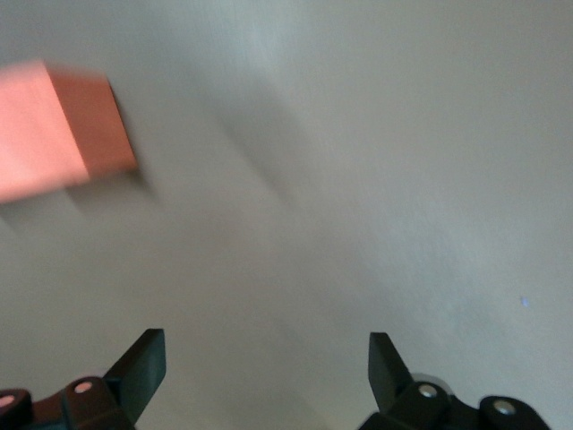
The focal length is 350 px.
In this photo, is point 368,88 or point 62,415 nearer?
point 62,415

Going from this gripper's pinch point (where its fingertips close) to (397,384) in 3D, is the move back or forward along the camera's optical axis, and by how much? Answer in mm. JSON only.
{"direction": "back", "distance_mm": 50}

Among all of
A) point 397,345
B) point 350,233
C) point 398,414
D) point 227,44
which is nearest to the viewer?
point 398,414

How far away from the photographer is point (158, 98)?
239mm

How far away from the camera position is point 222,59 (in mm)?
231

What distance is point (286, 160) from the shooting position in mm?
248

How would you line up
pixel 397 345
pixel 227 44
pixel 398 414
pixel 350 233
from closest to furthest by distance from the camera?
pixel 398 414
pixel 227 44
pixel 350 233
pixel 397 345

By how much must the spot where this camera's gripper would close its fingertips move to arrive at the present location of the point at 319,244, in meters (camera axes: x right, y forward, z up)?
(0.033, 0.100, 0.043)

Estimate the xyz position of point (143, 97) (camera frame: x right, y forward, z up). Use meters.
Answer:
(-0.101, 0.239, 0.084)

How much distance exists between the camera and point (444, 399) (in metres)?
0.101

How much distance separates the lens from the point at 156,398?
312mm

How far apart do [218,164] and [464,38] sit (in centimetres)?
18.3

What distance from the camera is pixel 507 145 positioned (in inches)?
9.41

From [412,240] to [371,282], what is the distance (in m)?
0.045

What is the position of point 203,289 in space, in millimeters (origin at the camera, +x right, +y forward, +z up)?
(-69, 279, -57)

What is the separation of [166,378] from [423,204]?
0.858 feet

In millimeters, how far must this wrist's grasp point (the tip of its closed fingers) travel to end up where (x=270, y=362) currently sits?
146

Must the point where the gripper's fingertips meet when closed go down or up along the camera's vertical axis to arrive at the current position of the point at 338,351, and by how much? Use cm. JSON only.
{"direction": "down", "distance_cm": 4.9}

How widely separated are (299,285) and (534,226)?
18.0 centimetres

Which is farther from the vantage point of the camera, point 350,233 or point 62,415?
point 350,233

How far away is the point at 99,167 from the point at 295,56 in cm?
14.2

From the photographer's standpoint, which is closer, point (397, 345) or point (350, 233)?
point (350, 233)

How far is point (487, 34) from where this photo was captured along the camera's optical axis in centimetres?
22.0

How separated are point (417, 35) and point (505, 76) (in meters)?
0.065

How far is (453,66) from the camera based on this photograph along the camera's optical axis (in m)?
0.226

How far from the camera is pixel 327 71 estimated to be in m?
0.230

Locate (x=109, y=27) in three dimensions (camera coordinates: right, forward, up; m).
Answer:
(-0.119, 0.228, 0.127)
